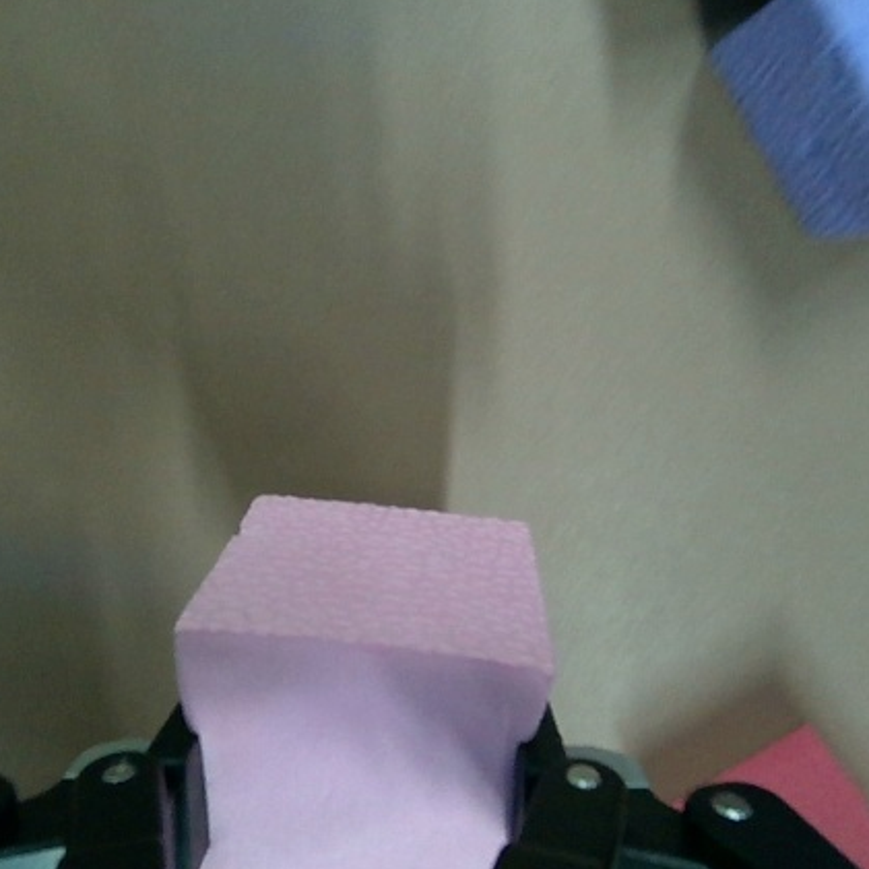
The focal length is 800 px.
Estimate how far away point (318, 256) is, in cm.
22.2
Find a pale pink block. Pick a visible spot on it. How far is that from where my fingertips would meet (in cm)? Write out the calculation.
Where the fingertips would meet: pixel (371, 730), depth ~ 16.4 cm
Pale pink block: pixel (366, 651), depth ~ 12.5 cm
Ahead = object depth - fingertip depth = 12.5 - 16.4 = -3.9 cm
Right of the fingertips ~ 0.2 cm
Down from the fingertips ~ -2.7 cm
Total distance = sqrt(ahead**2 + right**2 + down**2) = sqrt((-3.9)**2 + 0.2**2 + (-2.7)**2) = 4.7 cm
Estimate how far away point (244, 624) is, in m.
0.126
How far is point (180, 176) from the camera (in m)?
0.218
